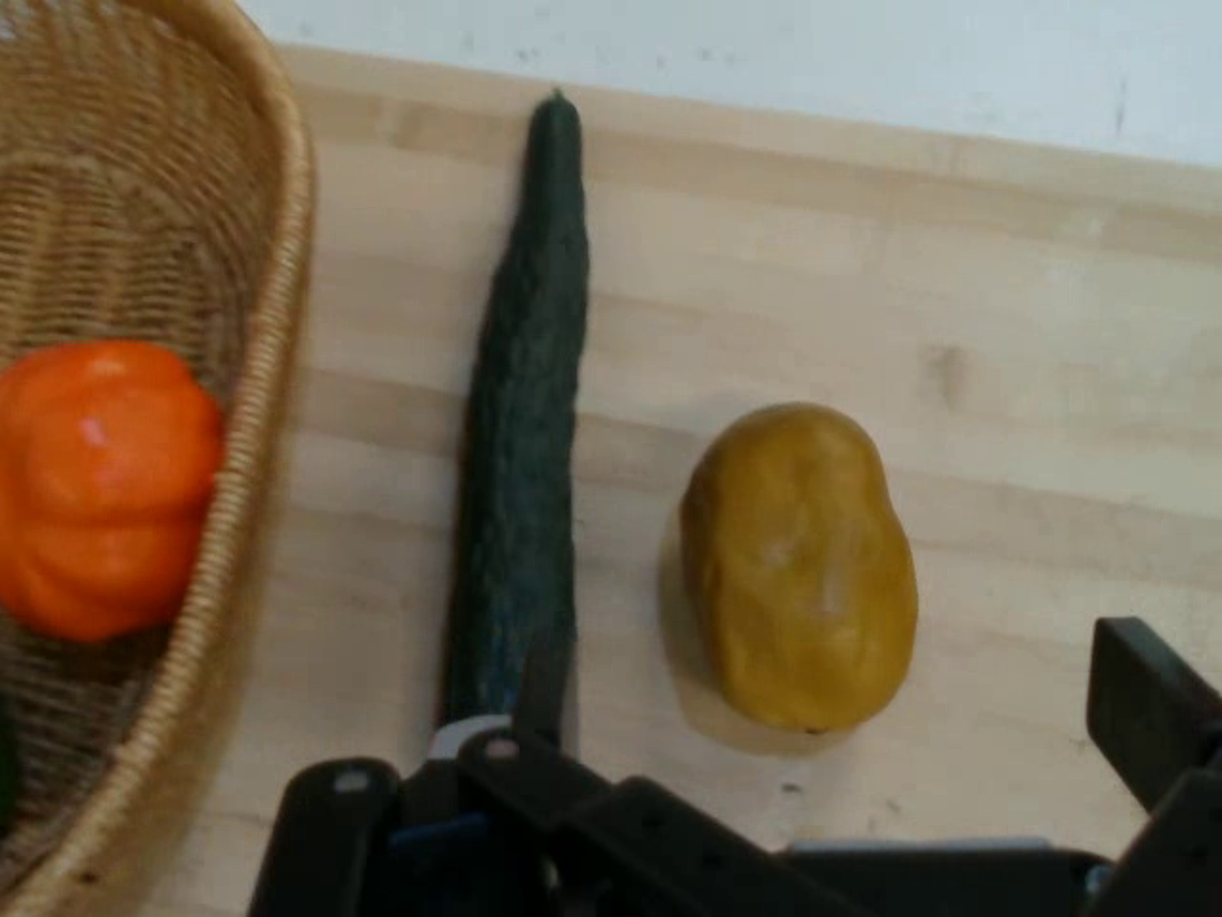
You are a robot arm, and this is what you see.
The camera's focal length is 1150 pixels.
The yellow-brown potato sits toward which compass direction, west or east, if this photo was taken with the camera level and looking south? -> west
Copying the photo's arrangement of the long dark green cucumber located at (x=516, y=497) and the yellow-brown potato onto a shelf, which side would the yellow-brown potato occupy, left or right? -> right
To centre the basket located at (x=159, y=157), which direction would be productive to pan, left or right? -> left
